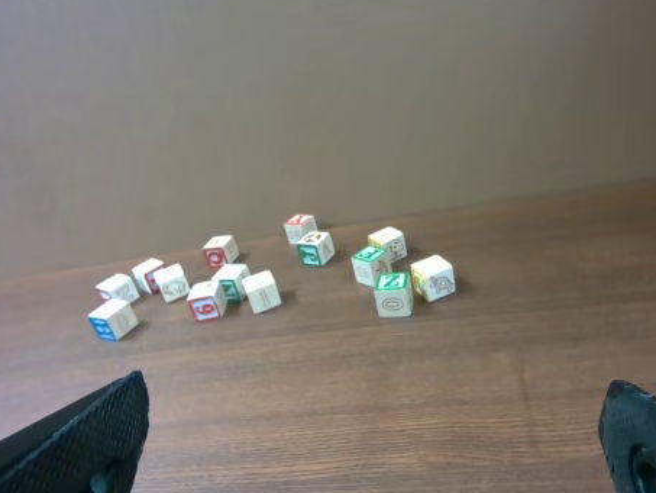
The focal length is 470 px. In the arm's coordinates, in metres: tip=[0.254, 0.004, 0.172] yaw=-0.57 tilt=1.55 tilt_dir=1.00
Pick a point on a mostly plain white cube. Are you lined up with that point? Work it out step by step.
Mostly plain white cube: pixel (261, 289)
Spot straight below the gripper: below the image
Error right in the image: about -0.147 m
Error up in the image: about 0.333 m
Image right, in the arm's axes = (cos(yaw), sin(yaw)) = (cos(-0.57), sin(-0.57)) = (0.842, -0.540)
Image up, in the arm's axes = (-sin(yaw), cos(yaw)) = (0.540, 0.842)
Move = error right * image right + error up * image up = -0.147 * (0.842, -0.540) + 0.333 * (0.540, 0.842) = (0.056, 0.360) m
New position = tip + move = (0.254, 0.004) + (0.056, 0.360) = (0.310, 0.364) m
Distance to move = sqrt(0.056^2 + 0.360^2) = 0.364 m
Lined up (within 0.02 m)? 0.364 >= 0.02, so no
